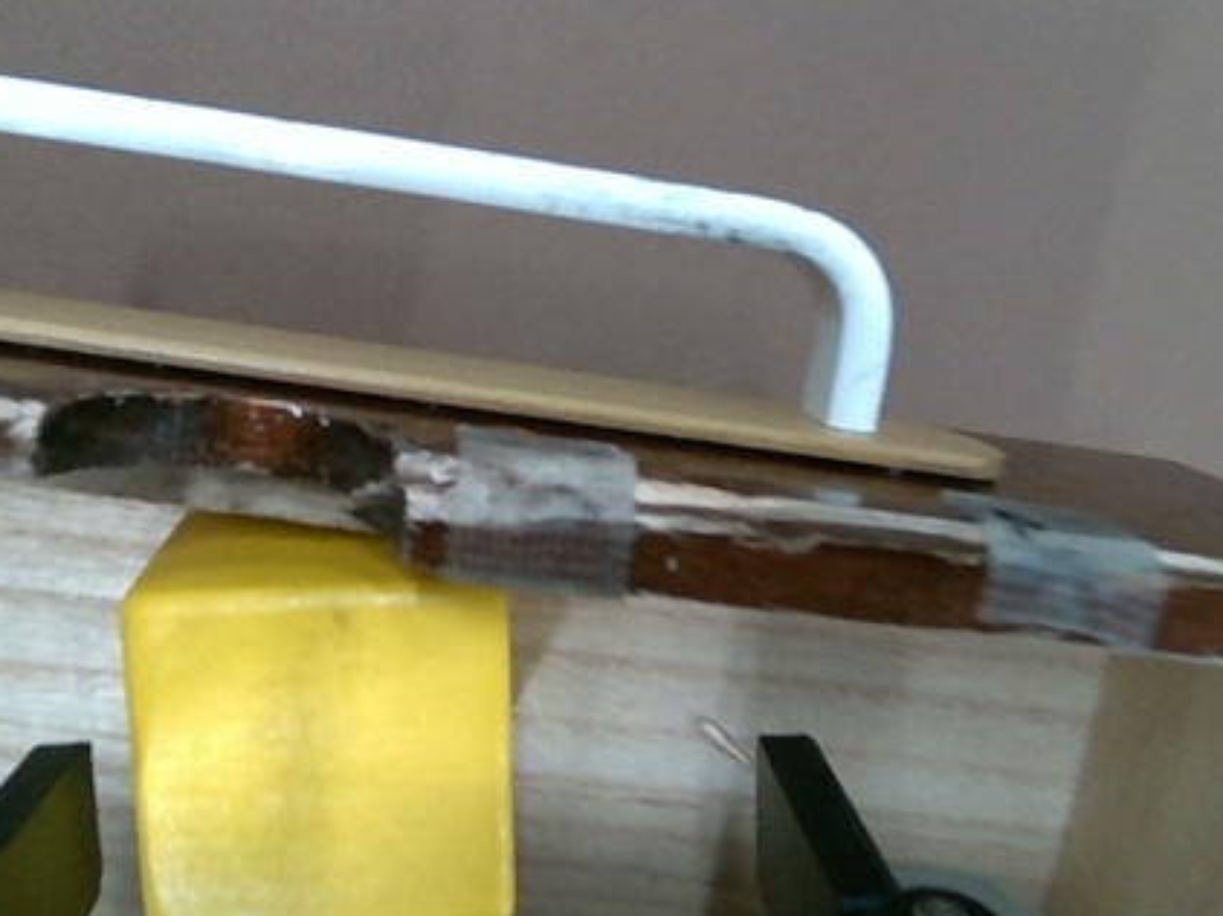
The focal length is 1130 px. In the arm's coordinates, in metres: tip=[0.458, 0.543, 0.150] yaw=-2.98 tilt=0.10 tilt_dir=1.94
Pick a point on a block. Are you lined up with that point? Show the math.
Block: pixel (323, 729)
Spot straight below the gripper: (428, 757)
Offset right in the picture ≈ -0.011 m
Offset up in the picture ≈ 0.019 m
Picture right, in the arm's axes = (cos(yaw), sin(yaw)) = (cos(-2.98), sin(-2.98)) = (-0.987, -0.161)
Picture up, in the arm's axes = (-sin(yaw), cos(yaw)) = (0.161, -0.987)
Move = offset right × picture right + offset up × picture up = -0.011 × (-0.987, -0.161) + 0.019 × (0.161, -0.987) = (0.014, -0.017) m
New position = tip + move = (0.458, 0.543) + (0.014, -0.017) = (0.472, 0.526) m
Distance to move = √(0.014² + (-0.017)²) = 0.022 m
Lined up (within 0.02 m)? 0.022 ≥ 0.02, so no
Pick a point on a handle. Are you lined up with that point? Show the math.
Handle: pixel (294, 157)
Spot straight below the gripper: (428, 757)
Offset right in the picture ≈ -0.015 m
Offset up in the picture ≈ 0.087 m
Picture right, in the arm's axes = (cos(yaw), sin(yaw)) = (cos(-2.98), sin(-2.98)) = (-0.987, -0.161)
Picture up, in the arm's axes = (-sin(yaw), cos(yaw)) = (0.161, -0.987)
Move = offset right × picture right + offset up × picture up = -0.015 × (-0.987, -0.161) + 0.087 × (0.161, -0.987) = (0.029, -0.083) m
New position = tip + move = (0.458, 0.543) + (0.029, -0.083) = (0.487, 0.460) m
Distance to move = √(0.029² + (-0.083)²) = 0.088 m
Lined up (within 0.02 m)? 0.088 ≥ 0.02, so no
